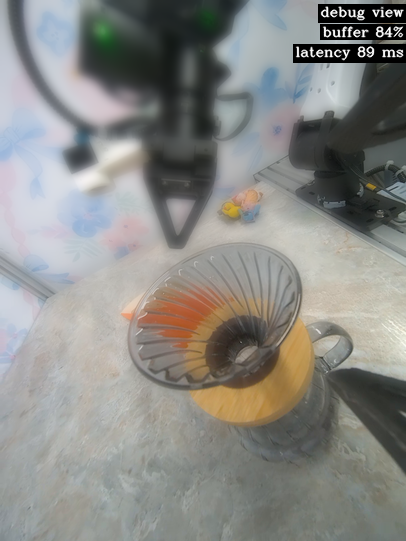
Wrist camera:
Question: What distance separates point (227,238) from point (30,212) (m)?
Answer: 0.520m.

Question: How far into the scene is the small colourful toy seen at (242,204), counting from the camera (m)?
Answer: 0.510m.

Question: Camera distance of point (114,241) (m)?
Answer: 0.723m.

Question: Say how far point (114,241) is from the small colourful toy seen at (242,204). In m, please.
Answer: 0.411m.

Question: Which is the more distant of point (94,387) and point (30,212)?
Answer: Point (30,212).

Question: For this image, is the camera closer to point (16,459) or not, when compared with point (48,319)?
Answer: Yes.

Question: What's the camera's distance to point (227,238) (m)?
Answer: 0.505m.

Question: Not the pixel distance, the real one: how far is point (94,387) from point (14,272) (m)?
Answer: 0.514m.

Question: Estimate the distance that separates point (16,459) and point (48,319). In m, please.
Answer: 0.329m.

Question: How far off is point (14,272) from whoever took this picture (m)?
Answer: 0.696m.

